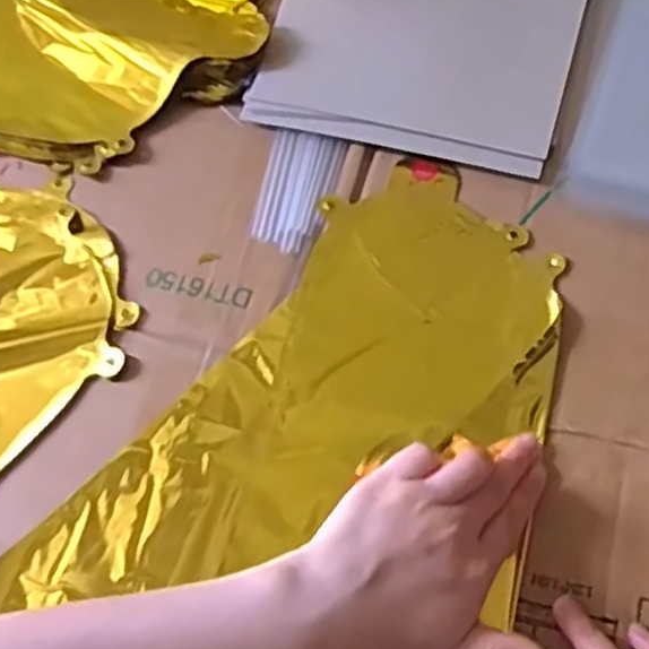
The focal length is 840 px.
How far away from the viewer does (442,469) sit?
15.48 inches

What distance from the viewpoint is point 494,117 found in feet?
1.74

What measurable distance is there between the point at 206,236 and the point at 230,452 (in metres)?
0.14

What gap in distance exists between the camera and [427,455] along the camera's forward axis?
0.40 metres

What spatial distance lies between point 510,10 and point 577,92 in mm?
77

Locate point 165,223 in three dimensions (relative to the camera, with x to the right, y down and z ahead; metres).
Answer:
(-0.096, -0.062, 0.527)

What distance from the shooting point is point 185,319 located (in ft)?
1.63

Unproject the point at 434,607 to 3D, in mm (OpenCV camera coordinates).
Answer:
(48, 124, 363)

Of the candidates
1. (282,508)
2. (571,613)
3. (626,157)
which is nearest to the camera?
(571,613)

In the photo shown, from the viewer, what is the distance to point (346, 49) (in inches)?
22.35

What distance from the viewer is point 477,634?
14.68 inches

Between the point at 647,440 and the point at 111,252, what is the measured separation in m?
0.33

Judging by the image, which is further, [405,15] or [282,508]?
[405,15]

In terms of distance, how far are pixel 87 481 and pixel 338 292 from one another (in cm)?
17.0

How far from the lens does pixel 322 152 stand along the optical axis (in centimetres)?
53.4

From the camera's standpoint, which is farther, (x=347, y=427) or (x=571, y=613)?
(x=347, y=427)

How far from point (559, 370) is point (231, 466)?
7.28 inches

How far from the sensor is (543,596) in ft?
1.34

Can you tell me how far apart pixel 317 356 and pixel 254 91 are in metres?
0.19

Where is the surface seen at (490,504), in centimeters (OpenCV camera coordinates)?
(8.0, 8.7, 39.8)

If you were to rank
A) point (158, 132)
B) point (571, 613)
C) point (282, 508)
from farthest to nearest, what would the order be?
point (158, 132) > point (282, 508) > point (571, 613)

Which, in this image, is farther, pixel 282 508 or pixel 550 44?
pixel 550 44

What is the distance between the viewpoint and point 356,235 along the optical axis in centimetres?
50.3
